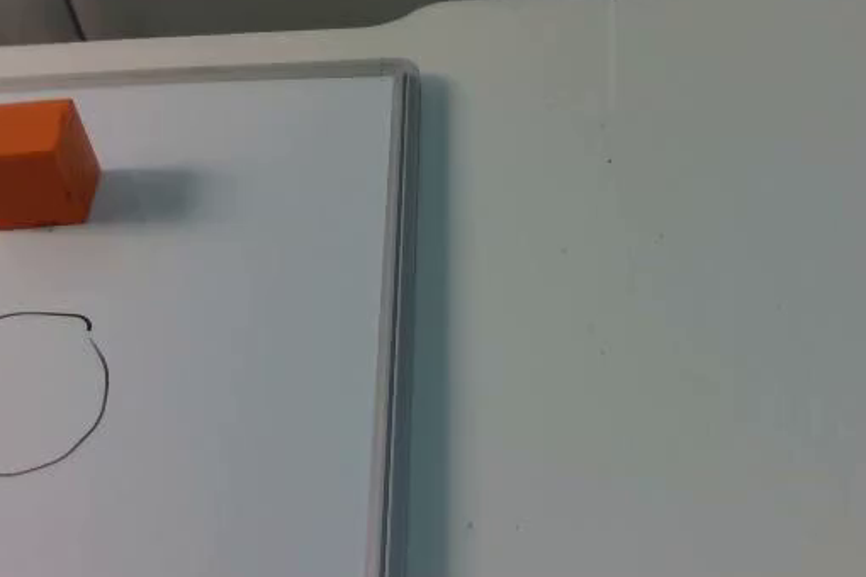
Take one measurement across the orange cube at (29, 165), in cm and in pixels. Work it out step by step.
Physical size ≈ 6.6 cm
Edges: (24, 102), (34, 226)
Size in the image = √((34 − 24)² + (226 − 102)²) = 124 px
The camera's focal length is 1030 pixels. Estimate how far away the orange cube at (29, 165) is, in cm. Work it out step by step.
Distance = focal length × physical size ÷ size in the image = 1030 × 6.6 ÷ 124 = 54.8 cm
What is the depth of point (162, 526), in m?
0.448
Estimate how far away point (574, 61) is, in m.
0.675
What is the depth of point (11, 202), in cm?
56.1
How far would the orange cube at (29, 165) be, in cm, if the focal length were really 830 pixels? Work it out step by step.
Distance = focal length × physical size ÷ size in the image = 830 × 6.6 ÷ 124 = 44.2 cm
